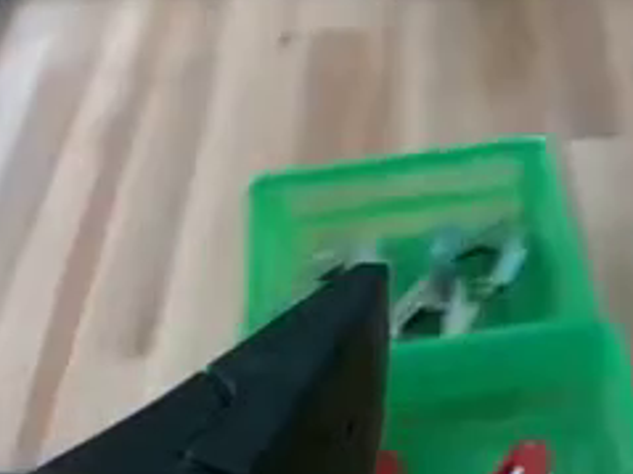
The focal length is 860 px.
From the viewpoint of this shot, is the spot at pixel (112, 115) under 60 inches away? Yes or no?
Yes.
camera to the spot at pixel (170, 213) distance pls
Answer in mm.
~525 millimeters.
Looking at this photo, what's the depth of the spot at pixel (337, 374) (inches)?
~3.2 inches.
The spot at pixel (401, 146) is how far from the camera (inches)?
~20.3 inches.
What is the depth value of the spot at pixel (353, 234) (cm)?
~44.2 centimeters.
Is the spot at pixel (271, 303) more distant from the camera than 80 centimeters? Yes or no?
No.
